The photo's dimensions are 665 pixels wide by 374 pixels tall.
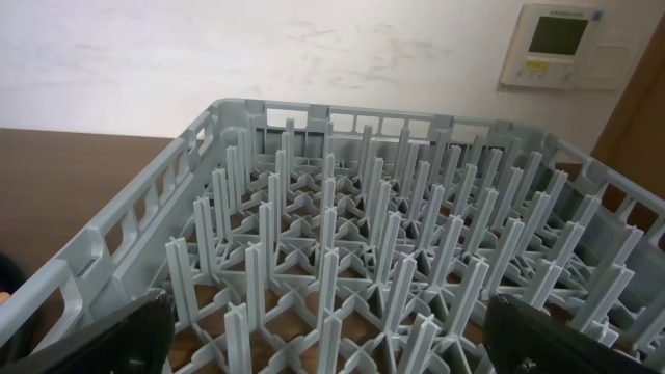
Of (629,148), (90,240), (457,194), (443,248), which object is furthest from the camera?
(629,148)

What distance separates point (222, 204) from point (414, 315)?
21.8 cm

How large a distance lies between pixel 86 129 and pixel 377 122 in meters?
0.517

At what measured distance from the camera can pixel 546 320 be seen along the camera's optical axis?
2.93 inches

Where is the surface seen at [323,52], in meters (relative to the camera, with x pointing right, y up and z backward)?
(-0.010, 0.224, -0.563)

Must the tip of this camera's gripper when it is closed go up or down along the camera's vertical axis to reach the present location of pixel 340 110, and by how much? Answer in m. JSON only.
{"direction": "up", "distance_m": 0.149}

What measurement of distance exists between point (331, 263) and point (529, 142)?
0.453m

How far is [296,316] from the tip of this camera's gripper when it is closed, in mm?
210

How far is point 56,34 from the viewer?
1.714ft

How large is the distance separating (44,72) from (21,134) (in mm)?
123

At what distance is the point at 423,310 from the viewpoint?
0.297 m

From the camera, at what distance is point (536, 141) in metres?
0.529

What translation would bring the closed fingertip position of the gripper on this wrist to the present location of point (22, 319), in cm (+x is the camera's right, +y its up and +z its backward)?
(-15.5, -3.3, -7.5)

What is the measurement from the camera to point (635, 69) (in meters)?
0.600

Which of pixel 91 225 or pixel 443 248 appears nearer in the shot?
pixel 91 225

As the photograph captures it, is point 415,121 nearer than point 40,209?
No

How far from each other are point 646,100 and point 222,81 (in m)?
0.761

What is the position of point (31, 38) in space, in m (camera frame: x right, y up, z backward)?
(-0.465, 0.230, -0.522)

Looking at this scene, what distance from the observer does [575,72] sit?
1.947 ft

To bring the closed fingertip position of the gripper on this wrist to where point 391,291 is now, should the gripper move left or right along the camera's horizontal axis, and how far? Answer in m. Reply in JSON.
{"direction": "right", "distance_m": 0.049}

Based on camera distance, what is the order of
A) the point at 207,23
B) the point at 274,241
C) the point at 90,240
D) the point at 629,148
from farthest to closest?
1. the point at 629,148
2. the point at 207,23
3. the point at 274,241
4. the point at 90,240

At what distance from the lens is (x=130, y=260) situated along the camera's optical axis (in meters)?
0.261

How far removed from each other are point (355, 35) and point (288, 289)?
431 mm

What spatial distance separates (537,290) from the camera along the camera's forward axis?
280mm

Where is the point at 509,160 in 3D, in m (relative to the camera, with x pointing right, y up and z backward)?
(0.282, 0.040, -0.524)

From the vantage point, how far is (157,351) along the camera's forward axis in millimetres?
87
